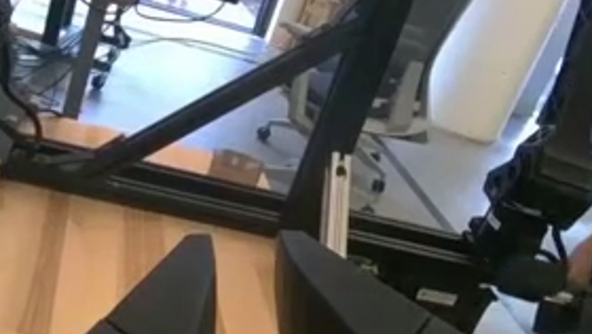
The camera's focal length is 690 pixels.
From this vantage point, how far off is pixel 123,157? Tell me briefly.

Pixel 123,157 sits 25.5 in from the camera.

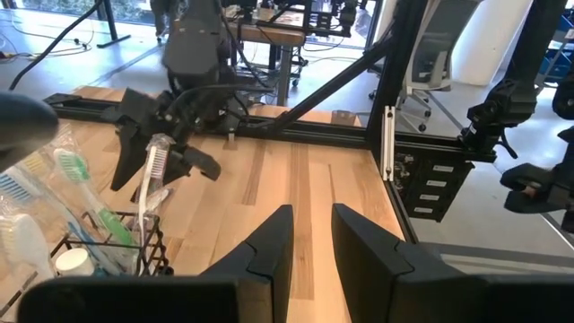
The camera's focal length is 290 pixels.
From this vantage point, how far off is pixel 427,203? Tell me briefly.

Pixel 427,203 sits 27.6 in from the camera.

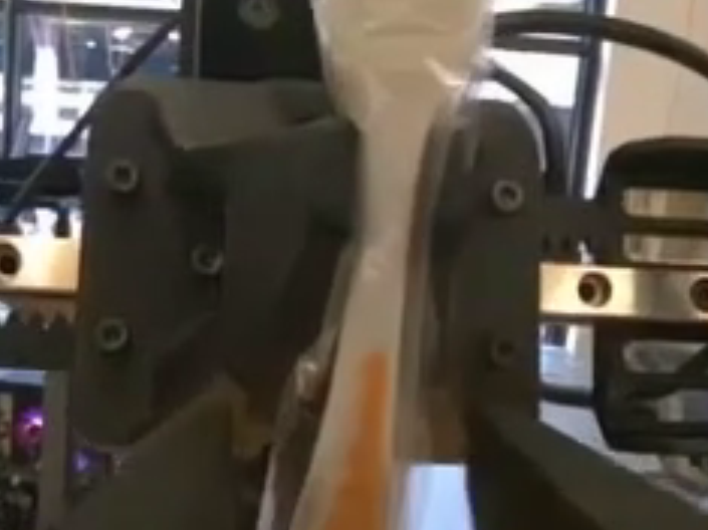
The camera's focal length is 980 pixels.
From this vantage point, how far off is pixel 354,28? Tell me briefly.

Pixel 354,28 sits 4.1 in from the camera.

